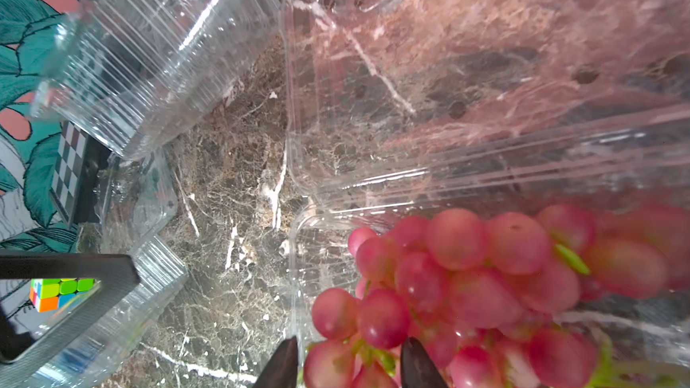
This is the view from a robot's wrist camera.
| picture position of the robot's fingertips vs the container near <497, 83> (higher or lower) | lower |
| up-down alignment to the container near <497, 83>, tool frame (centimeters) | 7.5 up |
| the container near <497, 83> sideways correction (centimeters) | 8.0 to the right |
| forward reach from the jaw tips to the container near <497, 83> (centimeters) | 9.3 |
